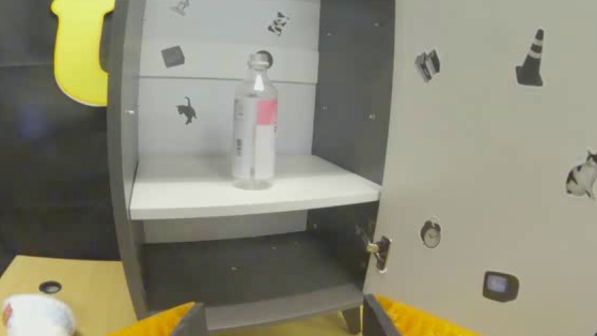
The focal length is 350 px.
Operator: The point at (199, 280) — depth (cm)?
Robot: 55.1 centimeters.
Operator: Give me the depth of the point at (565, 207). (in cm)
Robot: 24.0 centimeters, roughly.
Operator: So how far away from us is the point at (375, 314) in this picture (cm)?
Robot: Approximately 13.5 centimeters.
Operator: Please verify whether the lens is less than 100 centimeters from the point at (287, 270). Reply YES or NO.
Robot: YES
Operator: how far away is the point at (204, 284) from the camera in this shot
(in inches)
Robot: Depth: 21.4 inches.
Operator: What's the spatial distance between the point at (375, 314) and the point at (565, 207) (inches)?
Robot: Somewhere around 9.3 inches.
